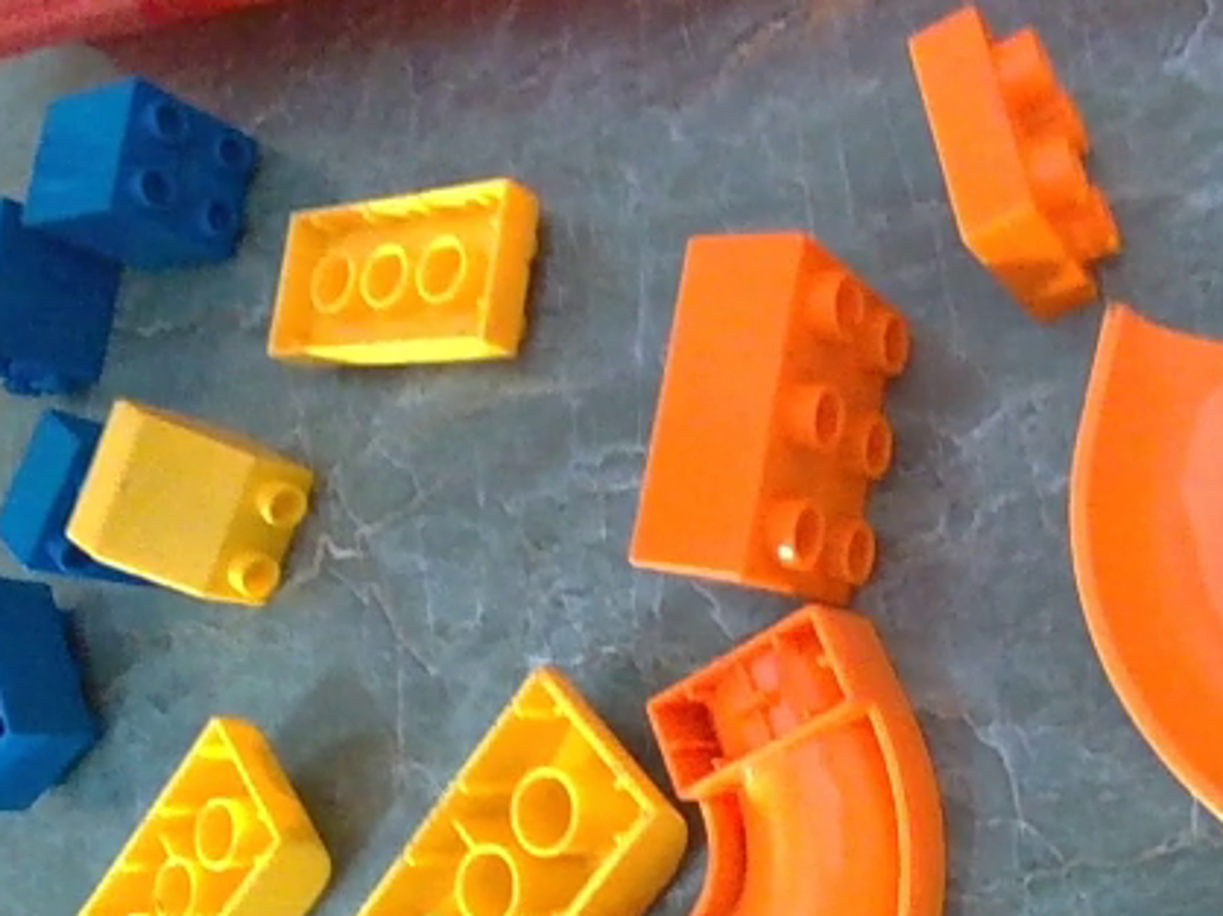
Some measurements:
Q1. For a two-finger grasp, how wide is the orange block at (770, 443)? (Unit: mm) Leave out the unit.
A1. 35

Q2. How far from the orange block at (770, 443) is the yellow brick at (548, 847)? (Unit: mm) Leave out the unit.
A2. 70

